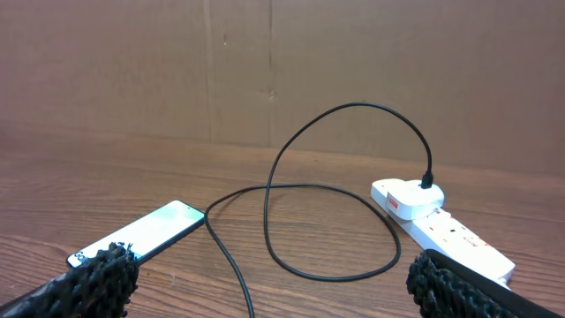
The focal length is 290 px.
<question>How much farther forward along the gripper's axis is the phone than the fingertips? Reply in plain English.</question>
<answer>Counting only the direction the gripper points, the phone is ahead of the jaw tips by 22.9 cm.</answer>
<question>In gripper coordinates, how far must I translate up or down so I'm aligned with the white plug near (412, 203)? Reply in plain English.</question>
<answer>The up/down offset of the white plug near (412, 203) from the tool axis, in the end effector's frame, is 13.4 cm down.</answer>
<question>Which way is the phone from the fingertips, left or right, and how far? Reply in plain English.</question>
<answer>Taken left-right from the claw, the phone is located 16.8 cm to the left.</answer>
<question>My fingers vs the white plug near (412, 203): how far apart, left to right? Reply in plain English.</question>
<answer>The lateral offset of the white plug near (412, 203) from the gripper fingertips is 16.9 cm to the right.</answer>
